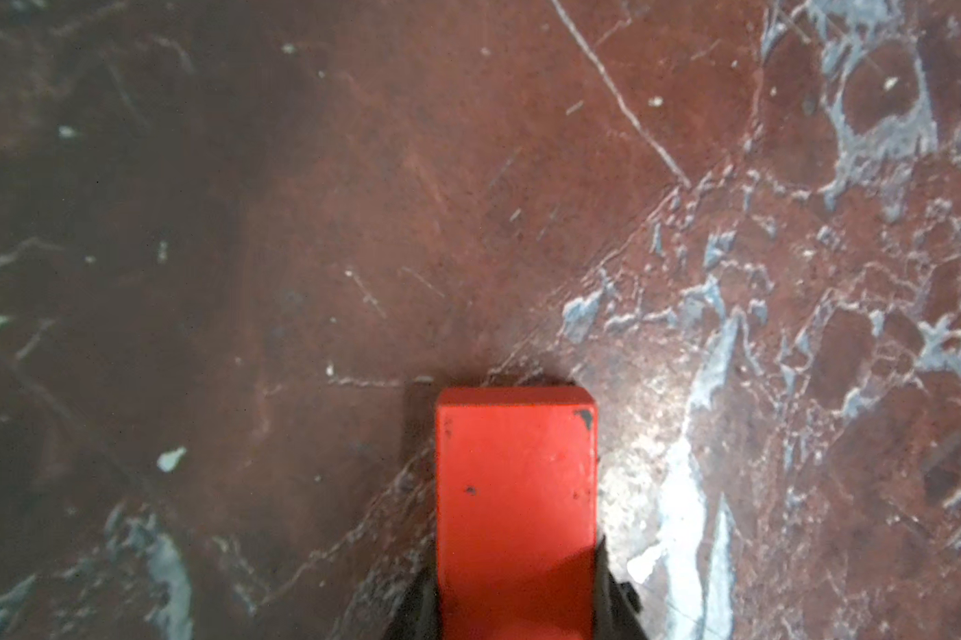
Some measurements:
1. For alignment with the red block located at (515, 519), how should the TCP move across and up or down in its own frame? Report lengths in mm.
Right 0 mm, up 22 mm.
